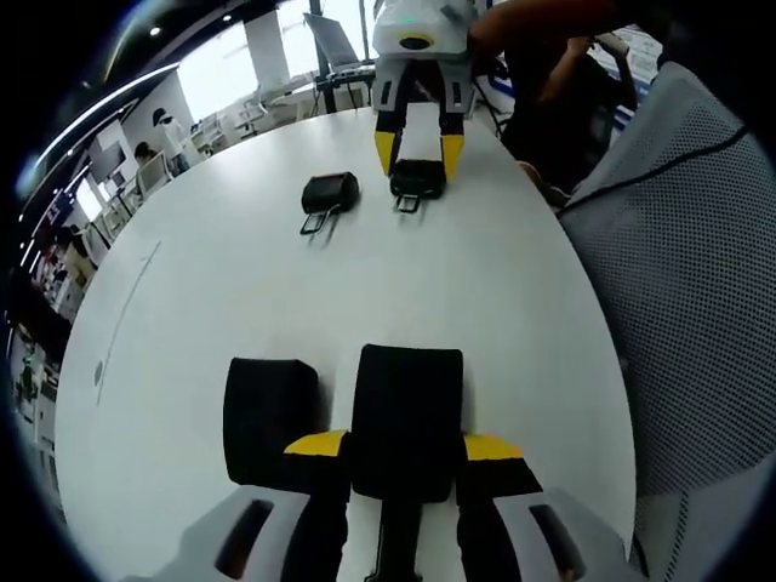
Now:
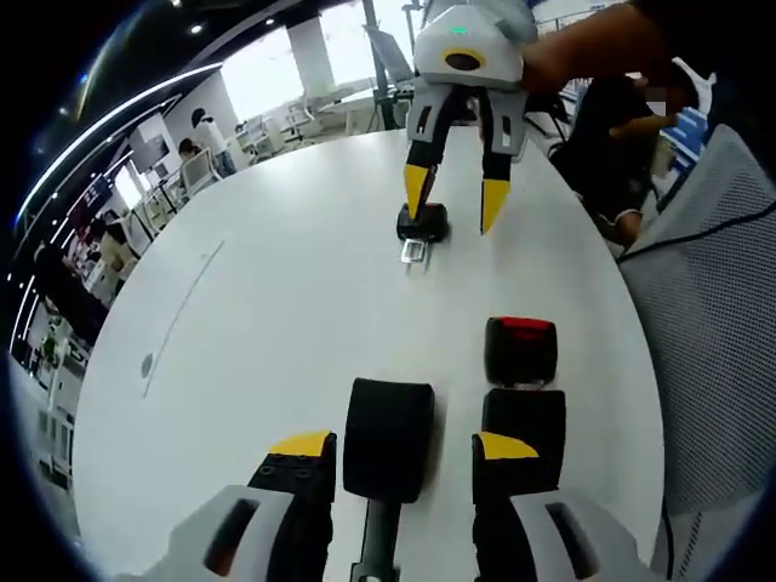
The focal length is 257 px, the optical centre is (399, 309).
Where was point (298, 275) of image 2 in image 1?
[211, 263]
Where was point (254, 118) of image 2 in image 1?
[208, 116]
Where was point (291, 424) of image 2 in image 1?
[195, 411]
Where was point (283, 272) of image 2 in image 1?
[199, 262]
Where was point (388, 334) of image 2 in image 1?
[279, 310]
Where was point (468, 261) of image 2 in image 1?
[371, 226]
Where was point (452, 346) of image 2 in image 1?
[342, 317]
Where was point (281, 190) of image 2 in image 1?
[213, 184]
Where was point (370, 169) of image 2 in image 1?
[294, 151]
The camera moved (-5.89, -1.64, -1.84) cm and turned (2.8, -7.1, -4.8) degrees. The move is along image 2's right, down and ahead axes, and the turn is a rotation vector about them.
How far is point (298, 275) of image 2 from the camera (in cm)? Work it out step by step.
Same point in image 1: (211, 263)
Lens distortion: too large to triangulate
Estimated depth ≈ 26.0 cm
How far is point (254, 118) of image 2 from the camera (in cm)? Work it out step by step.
Same point in image 1: (208, 116)
Lens distortion: too large to triangulate
Estimated depth ≈ 265.2 cm
